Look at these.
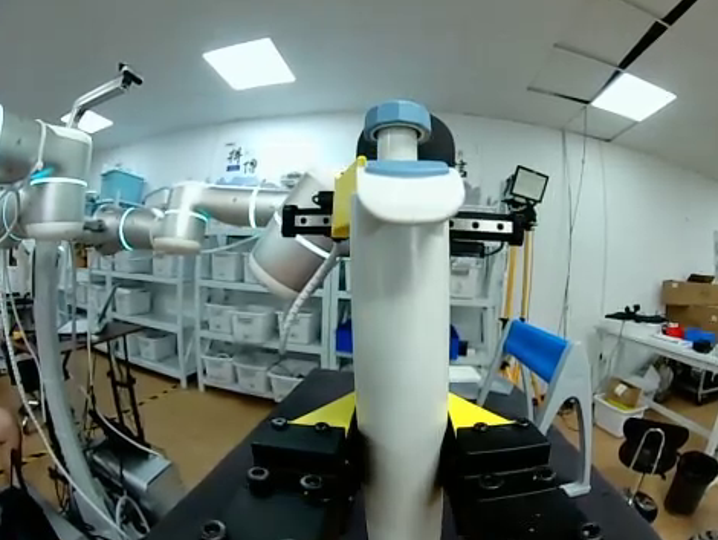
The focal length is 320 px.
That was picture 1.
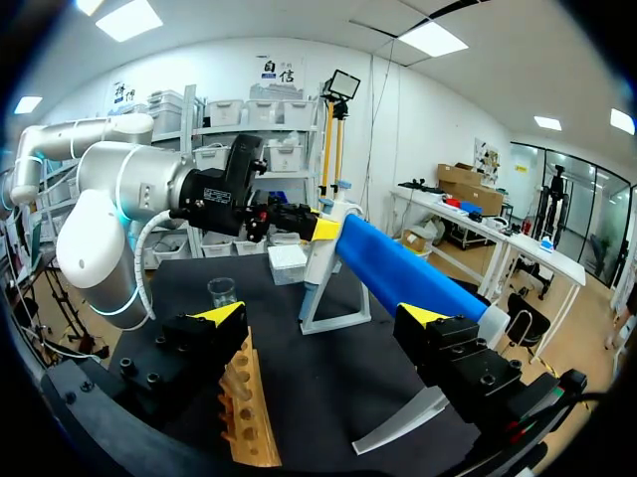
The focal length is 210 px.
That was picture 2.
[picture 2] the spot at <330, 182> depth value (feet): 8
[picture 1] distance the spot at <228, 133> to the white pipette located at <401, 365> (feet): 12
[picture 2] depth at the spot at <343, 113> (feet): 6
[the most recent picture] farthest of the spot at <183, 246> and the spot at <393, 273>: spot at <183, 246>
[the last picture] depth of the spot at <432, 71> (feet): 7
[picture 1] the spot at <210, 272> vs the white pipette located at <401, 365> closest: white pipette located at <401, 365>
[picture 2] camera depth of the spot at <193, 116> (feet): 5
